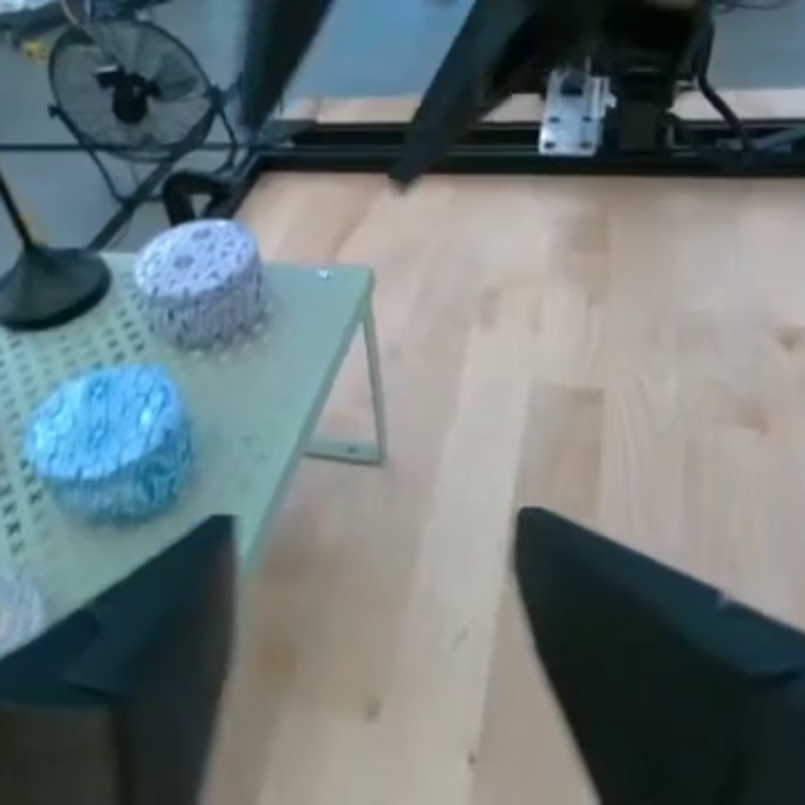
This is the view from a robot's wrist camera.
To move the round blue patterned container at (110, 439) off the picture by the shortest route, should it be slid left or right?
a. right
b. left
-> b. left
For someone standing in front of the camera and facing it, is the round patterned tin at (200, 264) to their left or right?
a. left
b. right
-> b. right
